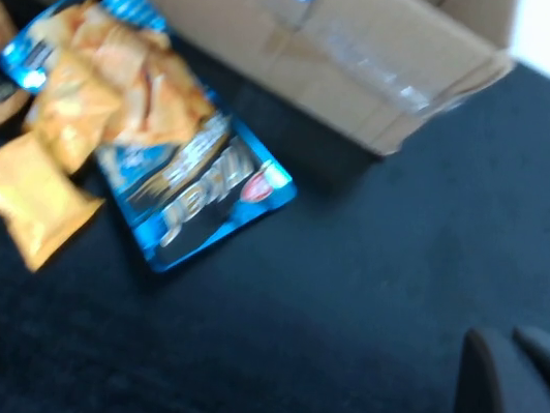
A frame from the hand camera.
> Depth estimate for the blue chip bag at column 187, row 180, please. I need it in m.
0.483m
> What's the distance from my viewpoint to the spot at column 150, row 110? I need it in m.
0.499m
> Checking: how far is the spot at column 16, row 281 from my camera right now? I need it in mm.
464mm
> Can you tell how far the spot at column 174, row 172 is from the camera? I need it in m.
0.487m
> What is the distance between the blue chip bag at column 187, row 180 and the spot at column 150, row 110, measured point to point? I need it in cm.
6.7cm
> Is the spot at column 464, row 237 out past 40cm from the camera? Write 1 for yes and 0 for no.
1
